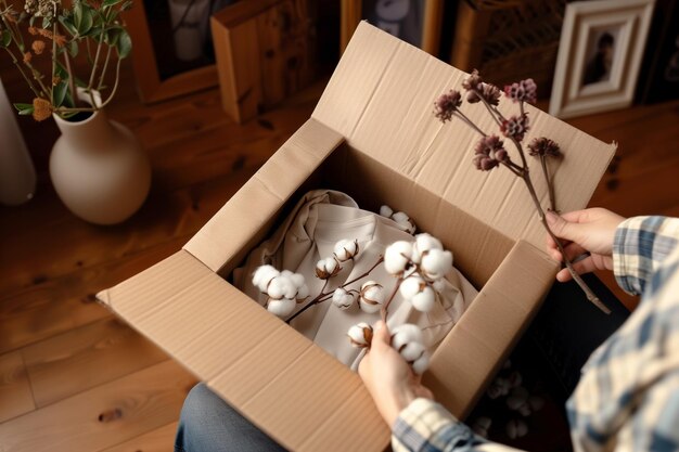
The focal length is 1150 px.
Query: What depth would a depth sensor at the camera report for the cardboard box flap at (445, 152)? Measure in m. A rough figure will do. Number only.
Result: 1.5
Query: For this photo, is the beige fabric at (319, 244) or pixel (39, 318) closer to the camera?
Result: beige fabric at (319, 244)
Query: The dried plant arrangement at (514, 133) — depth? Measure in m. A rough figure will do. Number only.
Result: 1.4
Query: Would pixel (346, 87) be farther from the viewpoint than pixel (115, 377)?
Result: No.
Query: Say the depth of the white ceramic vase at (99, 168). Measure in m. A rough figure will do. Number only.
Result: 1.9
